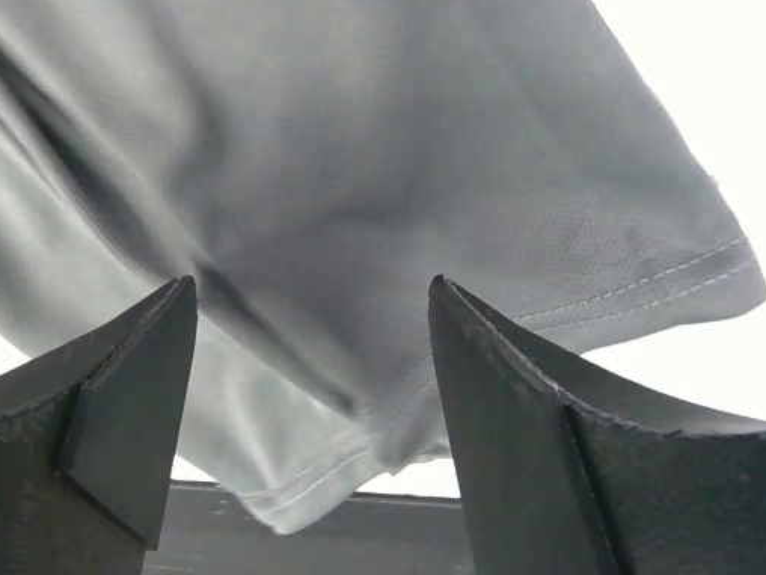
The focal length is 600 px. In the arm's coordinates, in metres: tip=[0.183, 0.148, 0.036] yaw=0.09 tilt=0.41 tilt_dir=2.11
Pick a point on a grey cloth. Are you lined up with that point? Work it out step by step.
Grey cloth: at (312, 83)
Spot straight below the gripper: (329, 239)
Offset right in the image ≈ -0.004 m
Offset up in the image ≈ 0.047 m
Image right, in the arm's axes = (cos(yaw), sin(yaw)) = (cos(0.09), sin(0.09)) = (0.996, 0.090)
Image up, in the arm's axes = (-sin(yaw), cos(yaw)) = (-0.090, 0.996)
Move = offset right · image right + offset up · image up = -0.004 · (0.996, 0.090) + 0.047 · (-0.090, 0.996) = (-0.008, 0.046) m
New position = tip + move = (0.183, 0.148) + (-0.008, 0.046) = (0.175, 0.194) m
Length of the move = √((-0.008)² + 0.046²) = 0.047 m
Lined up (within 0.02 m)? 0.047 ≥ 0.02, so no
